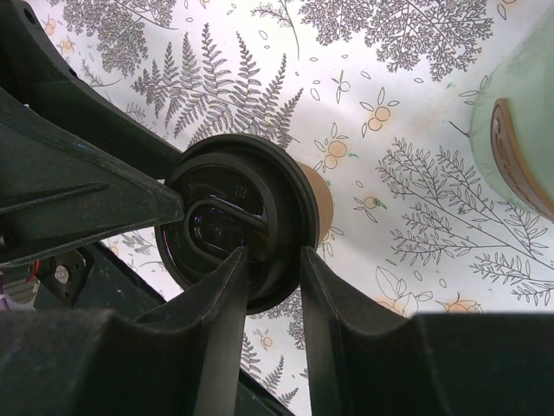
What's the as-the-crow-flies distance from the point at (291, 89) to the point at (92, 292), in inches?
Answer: 11.5 in
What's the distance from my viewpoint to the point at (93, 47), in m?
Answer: 0.309 m
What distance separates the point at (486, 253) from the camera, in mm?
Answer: 207 mm
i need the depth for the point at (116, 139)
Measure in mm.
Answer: 196 mm
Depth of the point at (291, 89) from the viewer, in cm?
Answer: 24.2 cm
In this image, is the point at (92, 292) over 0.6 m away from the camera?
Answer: no
